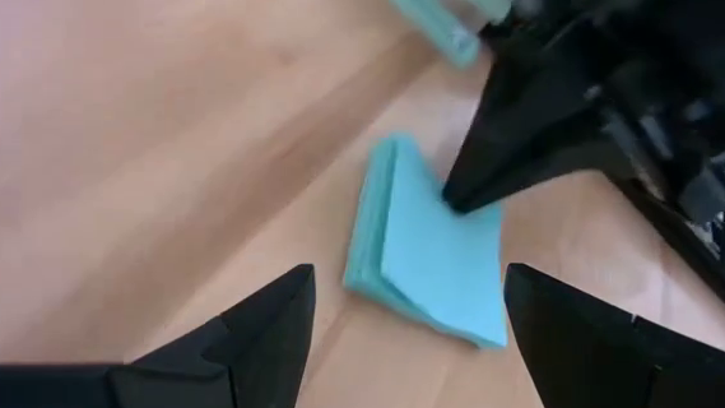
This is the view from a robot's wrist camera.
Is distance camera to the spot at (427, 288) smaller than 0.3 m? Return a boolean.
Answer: true
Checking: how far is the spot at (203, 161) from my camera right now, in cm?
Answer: roughly 15.0 cm
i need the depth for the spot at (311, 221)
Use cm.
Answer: roughly 16.3 cm
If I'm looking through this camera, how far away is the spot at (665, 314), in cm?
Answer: roughly 27.7 cm
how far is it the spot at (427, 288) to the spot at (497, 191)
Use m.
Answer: roughly 0.064 m
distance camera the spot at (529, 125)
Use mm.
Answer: roughly 177 mm
